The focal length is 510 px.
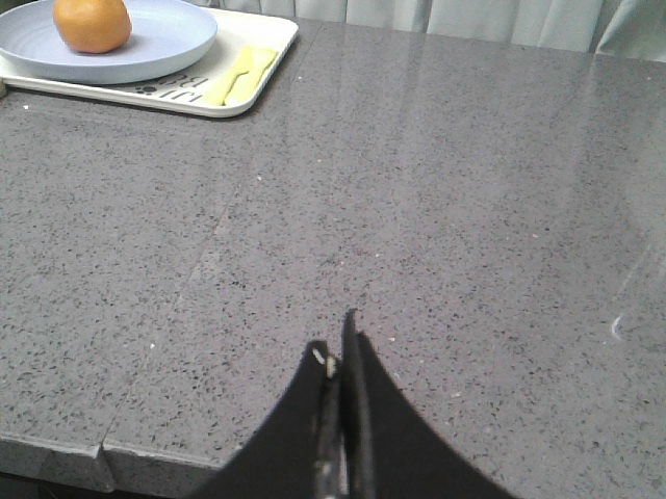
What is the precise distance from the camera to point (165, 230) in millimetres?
349

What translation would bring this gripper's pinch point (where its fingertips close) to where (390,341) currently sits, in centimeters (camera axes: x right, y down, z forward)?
(3.2, 2.7, 17.4)

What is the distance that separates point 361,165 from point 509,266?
0.492ft

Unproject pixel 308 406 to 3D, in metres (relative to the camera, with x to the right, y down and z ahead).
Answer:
(-0.003, 0.028, 0.084)

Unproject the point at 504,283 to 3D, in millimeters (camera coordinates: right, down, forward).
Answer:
(113, 30, 335)

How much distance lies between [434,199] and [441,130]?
11.7 cm

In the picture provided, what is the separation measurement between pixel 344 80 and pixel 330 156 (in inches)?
6.40

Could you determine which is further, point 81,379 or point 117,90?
point 117,90

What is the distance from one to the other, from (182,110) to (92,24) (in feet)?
0.50

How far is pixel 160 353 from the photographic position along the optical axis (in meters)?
0.27

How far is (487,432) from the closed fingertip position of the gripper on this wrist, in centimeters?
16.8

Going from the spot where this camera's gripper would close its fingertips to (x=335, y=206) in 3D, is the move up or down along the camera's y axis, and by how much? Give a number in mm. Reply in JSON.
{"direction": "up", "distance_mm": 55}

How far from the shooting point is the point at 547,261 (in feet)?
1.16

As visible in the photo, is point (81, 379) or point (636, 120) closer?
point (81, 379)

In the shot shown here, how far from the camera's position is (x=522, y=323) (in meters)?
0.31

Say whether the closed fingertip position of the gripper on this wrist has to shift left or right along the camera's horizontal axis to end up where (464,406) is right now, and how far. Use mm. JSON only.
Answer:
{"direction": "right", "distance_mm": 66}

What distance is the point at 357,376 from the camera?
0.09 meters

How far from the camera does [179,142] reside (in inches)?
17.08

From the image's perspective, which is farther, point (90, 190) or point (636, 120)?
point (636, 120)

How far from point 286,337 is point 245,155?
194 millimetres

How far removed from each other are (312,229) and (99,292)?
0.14 m

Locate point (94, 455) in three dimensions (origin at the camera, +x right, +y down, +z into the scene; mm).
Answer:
(-106, 98, 232)

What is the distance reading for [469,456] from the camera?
9.55 inches

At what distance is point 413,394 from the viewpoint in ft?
0.87

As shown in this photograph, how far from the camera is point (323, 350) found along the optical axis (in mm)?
106

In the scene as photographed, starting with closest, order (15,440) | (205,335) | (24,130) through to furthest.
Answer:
(15,440) < (205,335) < (24,130)

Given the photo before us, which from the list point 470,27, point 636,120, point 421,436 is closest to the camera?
point 421,436
